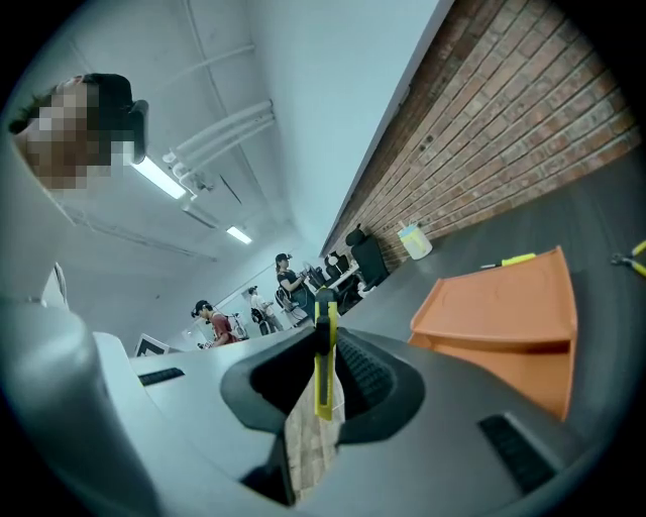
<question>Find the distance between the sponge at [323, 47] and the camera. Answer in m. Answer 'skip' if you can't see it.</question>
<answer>skip</answer>
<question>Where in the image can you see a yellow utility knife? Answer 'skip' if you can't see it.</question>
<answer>[325, 353]</answer>
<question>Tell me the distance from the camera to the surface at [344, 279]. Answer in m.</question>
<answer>about 2.08 m</answer>
